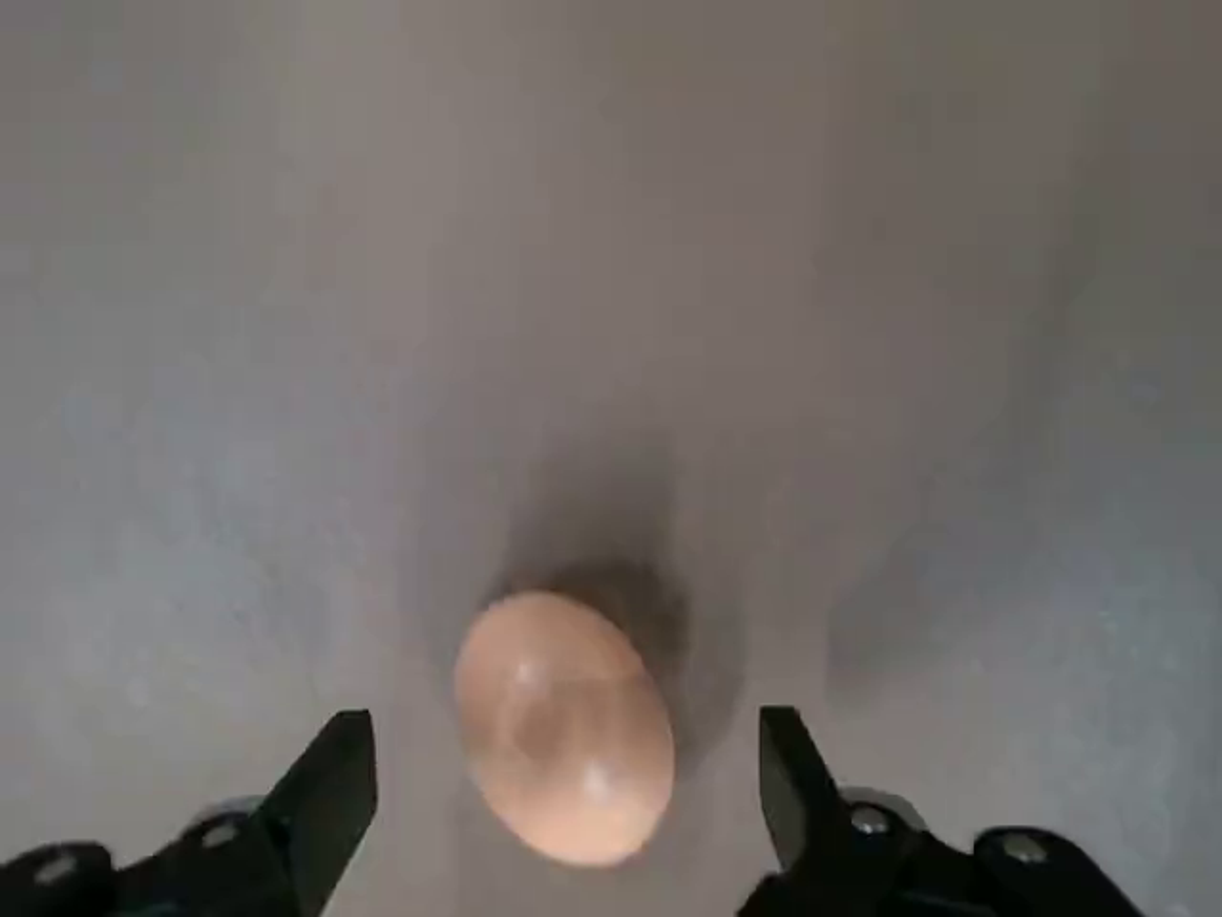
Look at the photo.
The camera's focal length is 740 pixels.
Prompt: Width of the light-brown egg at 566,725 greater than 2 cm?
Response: yes

